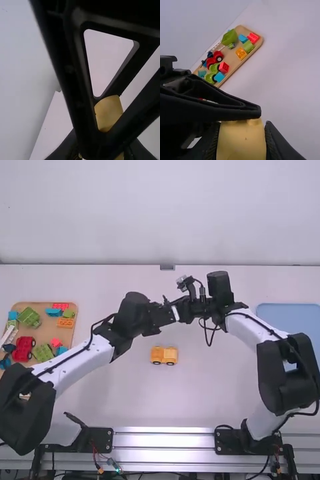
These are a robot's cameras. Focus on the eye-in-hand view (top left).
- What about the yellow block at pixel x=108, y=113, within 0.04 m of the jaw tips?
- yes
